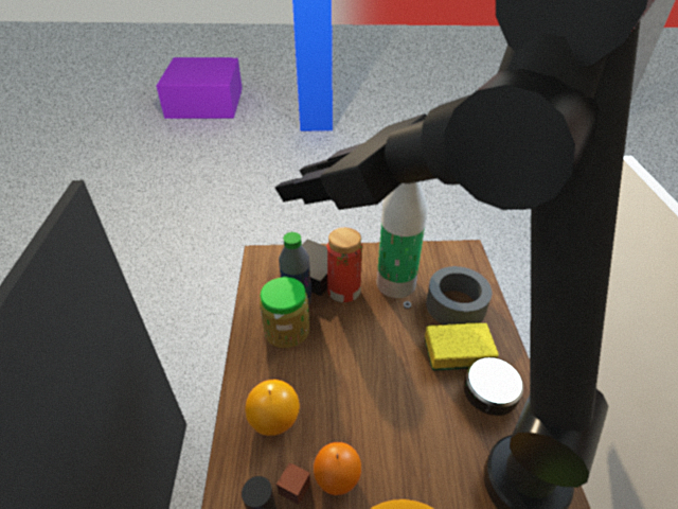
### Estimate how far from the lens the bottle at (402, 240) is. I need it in millimetres. No need to be exact. Use a full sentence.
Seen from the camera, the bottle at (402, 240) lies at a depth of 784 millimeters.

### how far away is the jar at (284, 312) from the camera in this shot
I need it in millimetres. No need to be exact. Use a full sentence.
In this image, the depth of the jar at (284, 312) is roughly 732 millimeters.

### In terms of distance to the camera, which is greater: the point at (290, 495) or the point at (422, 222)? Use a full sentence.
Of the point at (290, 495) and the point at (422, 222), the one with the larger depth is the point at (422, 222).

### Assess if the point at (297, 305) is at a larger distance from the camera than the point at (619, 317). (yes/no)
no

### Please report the distance between the lens and the point at (547, 496). I need it in millimetres. No need to be exact. Use a full sentence.
The point at (547, 496) has a depth from the camera of 578 millimeters.

### I'd like the distance from the camera to the point at (558, 262). I need it in millimetres. No need to be exact. Use a full sentence.
The range from the camera to the point at (558, 262) is 370 millimeters.

